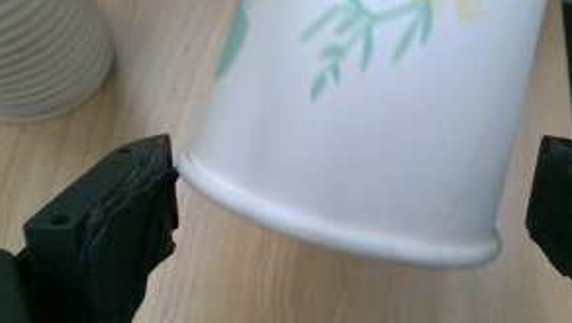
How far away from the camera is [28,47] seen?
0.515ft

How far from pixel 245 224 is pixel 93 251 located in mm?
121

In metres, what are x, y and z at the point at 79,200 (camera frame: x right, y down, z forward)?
(-0.034, 0.006, 0.071)

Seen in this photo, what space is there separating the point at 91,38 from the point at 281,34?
128 millimetres

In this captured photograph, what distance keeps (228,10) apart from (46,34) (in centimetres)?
9.3

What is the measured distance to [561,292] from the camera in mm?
186

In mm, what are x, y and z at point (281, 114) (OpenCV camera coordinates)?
(-1, -10, 87)

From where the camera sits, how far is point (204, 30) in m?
0.218

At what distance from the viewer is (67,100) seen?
0.191 m

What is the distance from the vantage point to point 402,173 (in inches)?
3.29

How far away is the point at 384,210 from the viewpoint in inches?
3.33

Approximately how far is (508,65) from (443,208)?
3.1 centimetres

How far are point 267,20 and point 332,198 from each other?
3.9cm

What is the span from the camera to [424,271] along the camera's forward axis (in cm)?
18.5

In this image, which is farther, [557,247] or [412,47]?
[557,247]

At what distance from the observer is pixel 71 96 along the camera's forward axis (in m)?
0.191

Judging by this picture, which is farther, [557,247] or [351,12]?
[557,247]

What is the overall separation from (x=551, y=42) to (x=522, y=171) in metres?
0.086

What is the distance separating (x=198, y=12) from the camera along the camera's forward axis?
0.221 m

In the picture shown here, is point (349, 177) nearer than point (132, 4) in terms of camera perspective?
Yes

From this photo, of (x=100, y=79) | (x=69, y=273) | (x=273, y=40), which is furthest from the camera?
(x=100, y=79)

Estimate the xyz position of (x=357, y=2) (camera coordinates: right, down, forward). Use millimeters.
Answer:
(12, -26, 68)

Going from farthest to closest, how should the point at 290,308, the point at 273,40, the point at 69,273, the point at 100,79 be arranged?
the point at 100,79 → the point at 290,308 → the point at 273,40 → the point at 69,273
